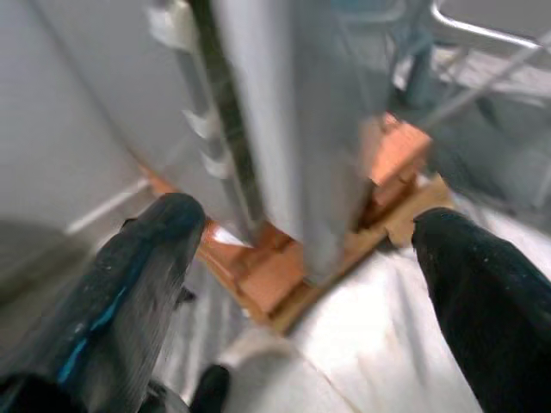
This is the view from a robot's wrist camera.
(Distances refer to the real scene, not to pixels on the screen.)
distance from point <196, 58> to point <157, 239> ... 297 mm
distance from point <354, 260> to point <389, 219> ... 129 mm
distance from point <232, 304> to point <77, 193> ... 475 mm
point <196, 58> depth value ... 328 mm
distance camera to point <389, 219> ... 826 mm
